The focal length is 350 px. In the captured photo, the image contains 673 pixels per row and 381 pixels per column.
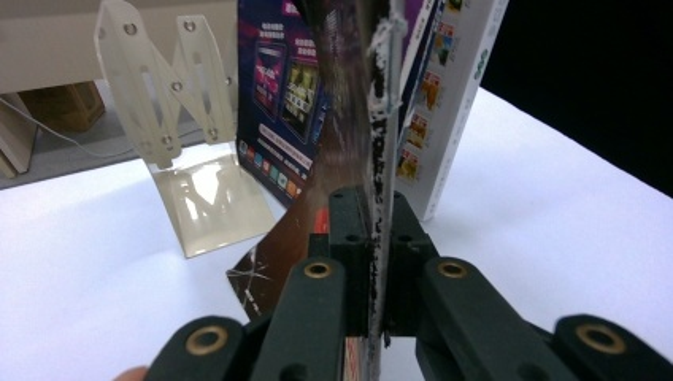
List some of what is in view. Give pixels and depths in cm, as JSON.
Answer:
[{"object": "dark blue cover", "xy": [286, 96], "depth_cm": 30.8}, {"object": "magazine", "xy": [380, 159], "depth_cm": 6.2}]

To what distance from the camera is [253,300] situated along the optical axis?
0.259 metres

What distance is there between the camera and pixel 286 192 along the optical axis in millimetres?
340

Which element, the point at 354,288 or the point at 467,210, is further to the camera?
the point at 467,210

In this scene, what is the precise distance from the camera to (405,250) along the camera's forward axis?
0.262ft

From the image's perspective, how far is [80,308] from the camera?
25.8 cm

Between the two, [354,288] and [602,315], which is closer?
[354,288]

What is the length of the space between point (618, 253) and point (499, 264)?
0.120 meters

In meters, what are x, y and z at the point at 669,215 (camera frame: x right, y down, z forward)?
(0.351, 0.025, 0.360)

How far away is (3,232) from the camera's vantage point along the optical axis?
312 mm

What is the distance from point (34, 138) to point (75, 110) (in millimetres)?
203

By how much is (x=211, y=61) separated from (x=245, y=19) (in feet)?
0.169

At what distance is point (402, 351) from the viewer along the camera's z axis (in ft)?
0.798

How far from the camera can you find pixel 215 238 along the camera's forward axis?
0.314 m

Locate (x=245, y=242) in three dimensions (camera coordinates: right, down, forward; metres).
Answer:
(-0.082, 0.046, 0.312)

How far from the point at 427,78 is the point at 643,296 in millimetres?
255

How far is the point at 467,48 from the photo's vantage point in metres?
0.240

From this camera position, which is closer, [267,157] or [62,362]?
[62,362]
